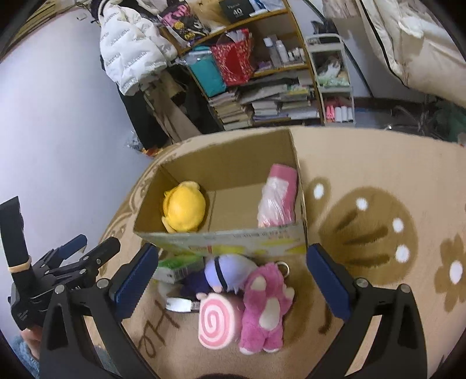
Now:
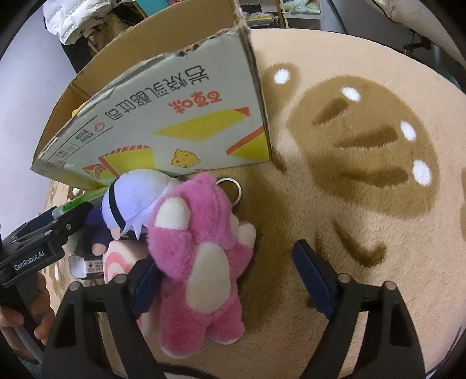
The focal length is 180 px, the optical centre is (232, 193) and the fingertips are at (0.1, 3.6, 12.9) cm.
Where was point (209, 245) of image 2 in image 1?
[273, 298]
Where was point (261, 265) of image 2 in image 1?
[296, 311]
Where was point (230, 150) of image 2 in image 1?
[286, 250]
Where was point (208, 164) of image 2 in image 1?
[272, 255]
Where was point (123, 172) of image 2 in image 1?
[220, 253]
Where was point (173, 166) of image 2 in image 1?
[252, 254]
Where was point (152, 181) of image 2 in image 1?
[244, 264]
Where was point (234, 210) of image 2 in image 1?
[284, 280]
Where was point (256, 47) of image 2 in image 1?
[301, 157]
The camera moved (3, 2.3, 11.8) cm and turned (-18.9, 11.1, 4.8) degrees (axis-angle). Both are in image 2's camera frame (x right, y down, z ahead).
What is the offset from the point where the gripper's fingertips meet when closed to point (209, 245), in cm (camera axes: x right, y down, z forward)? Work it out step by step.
Same point in image 1: (273, 298)
Lens distortion: too large to triangulate
Depth by eye ≈ 9.3 cm
Right of the camera = (x - centre x) * depth / focal length = (209 - 232) * 9.3 / 180 = -1.2 cm
Down from the camera = (y - centre y) * depth / focal length = (245 - 193) * 9.3 / 180 = 2.7 cm
Offset = (right, down, depth) - fingertips = (-1.2, 2.7, 9.3) - (0.1, 3.6, 12.9) = (-1.3, -0.9, -3.6) cm
Between the fingers? no
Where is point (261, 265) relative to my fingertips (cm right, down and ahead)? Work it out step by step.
Same point in image 1: (296, 311)
Lens distortion: too large to triangulate
Depth by eye ≈ 12.2 cm
Right of the camera ≈ 2.1 cm
Down from the camera ≈ 5.2 cm
Offset = (right, down, depth) - fingertips = (2.1, 5.2, 12.2) - (0.1, 3.6, 12.9) = (2.0, 1.6, -0.7) cm
Between the fingers? maybe
